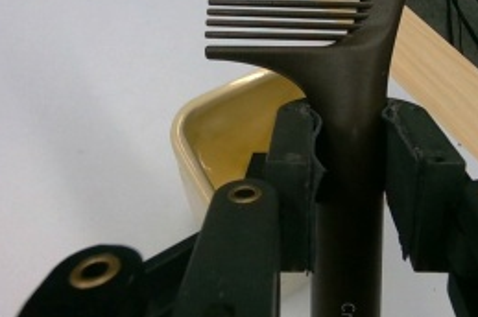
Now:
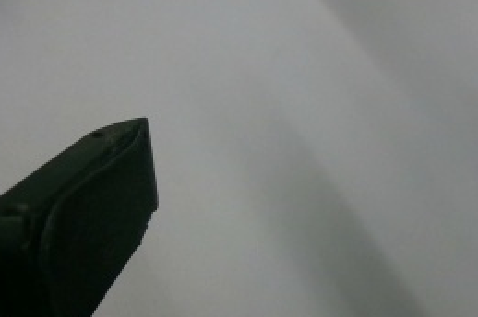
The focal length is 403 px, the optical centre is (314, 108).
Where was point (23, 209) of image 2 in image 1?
on the gripper
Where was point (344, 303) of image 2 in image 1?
out of view
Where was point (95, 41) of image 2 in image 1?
out of view
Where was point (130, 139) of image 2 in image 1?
on the gripper
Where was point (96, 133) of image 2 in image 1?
on the gripper
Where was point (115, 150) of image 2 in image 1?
on the gripper
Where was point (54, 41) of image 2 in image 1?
out of view
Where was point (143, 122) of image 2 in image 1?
on the gripper
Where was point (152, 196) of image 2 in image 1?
on the gripper
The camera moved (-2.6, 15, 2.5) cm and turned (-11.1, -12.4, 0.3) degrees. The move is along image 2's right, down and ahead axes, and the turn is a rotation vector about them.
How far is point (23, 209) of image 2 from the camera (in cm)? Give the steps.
In image 1: it moves with the camera, so can't triangulate
Depth ~ 5.5 cm
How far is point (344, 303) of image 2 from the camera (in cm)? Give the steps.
In image 1: out of view, so can't triangulate
Depth ~ 16.1 cm
